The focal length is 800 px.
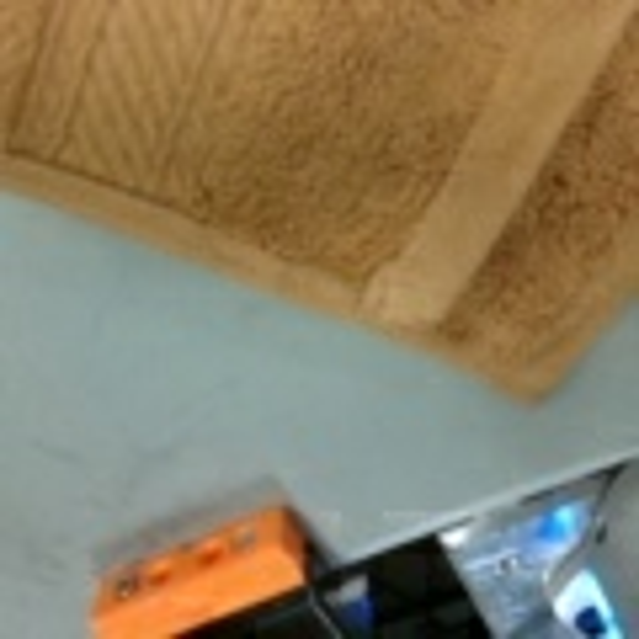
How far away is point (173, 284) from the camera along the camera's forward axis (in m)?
0.185

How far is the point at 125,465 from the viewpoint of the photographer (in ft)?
0.685

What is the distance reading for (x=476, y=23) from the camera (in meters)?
0.149

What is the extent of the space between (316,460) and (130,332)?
5.7 cm

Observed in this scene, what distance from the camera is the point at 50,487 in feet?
0.695

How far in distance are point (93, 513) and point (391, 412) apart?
8.4cm

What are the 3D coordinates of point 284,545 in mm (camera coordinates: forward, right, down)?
(205, -15, 51)

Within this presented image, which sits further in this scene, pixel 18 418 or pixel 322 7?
pixel 18 418

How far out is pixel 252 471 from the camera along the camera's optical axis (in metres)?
0.209

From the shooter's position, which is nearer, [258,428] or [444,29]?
[444,29]

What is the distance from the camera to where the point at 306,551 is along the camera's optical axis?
0.214 m

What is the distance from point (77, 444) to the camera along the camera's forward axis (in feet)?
0.678

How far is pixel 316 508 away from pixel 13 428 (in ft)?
0.260

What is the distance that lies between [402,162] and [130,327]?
0.076 metres

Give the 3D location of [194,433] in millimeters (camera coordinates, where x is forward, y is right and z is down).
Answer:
(205, -38, 23)

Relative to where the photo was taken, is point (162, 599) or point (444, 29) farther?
point (162, 599)

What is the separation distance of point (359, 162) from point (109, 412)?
0.092 meters

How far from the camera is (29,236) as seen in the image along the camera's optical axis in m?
0.180

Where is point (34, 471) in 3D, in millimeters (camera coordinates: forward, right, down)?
(210, -80, 33)

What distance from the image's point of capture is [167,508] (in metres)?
0.213

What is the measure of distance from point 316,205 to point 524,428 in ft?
0.260
